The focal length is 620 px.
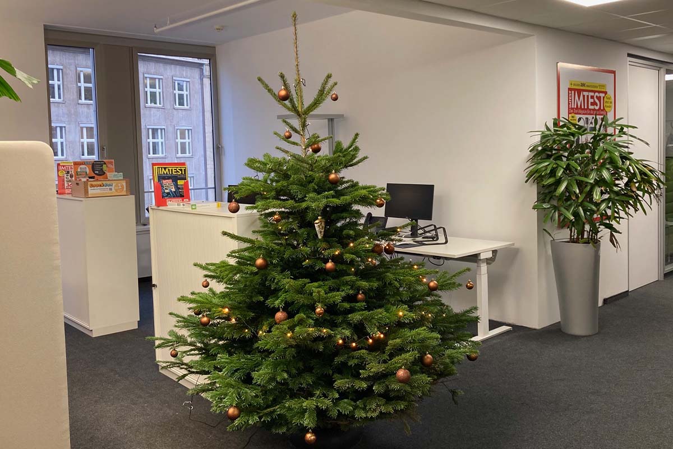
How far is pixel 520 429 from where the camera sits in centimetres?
319

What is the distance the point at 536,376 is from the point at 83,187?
12.4ft

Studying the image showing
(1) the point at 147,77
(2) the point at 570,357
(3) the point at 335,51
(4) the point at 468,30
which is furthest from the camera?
(1) the point at 147,77

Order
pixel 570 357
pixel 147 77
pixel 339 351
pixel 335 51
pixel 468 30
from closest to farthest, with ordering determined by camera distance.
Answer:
pixel 339 351, pixel 570 357, pixel 468 30, pixel 335 51, pixel 147 77

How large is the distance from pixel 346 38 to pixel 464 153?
1.74 m

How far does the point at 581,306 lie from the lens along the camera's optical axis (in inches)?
189

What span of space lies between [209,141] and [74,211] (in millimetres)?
2981

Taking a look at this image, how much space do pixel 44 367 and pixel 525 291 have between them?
13.5ft

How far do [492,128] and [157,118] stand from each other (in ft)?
13.7

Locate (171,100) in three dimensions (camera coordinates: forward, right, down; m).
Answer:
(7.56, -2.01, -1.52)

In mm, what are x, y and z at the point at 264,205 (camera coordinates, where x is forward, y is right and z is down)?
(2568, -296, -80)

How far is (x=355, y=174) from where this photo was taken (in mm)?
6219

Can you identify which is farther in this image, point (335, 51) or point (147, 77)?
point (147, 77)

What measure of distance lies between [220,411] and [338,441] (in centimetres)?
63

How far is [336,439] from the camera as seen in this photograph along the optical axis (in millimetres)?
2764

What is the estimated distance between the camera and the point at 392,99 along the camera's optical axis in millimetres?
5773

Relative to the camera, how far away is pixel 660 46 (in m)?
6.20

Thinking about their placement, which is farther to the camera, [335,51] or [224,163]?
[224,163]

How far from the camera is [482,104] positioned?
5.16 metres

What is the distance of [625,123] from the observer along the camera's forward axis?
5984 millimetres

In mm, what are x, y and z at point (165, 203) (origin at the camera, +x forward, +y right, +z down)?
(4074, -1122, -138)

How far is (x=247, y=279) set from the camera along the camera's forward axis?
103 inches

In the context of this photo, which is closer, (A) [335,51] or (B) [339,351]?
(B) [339,351]
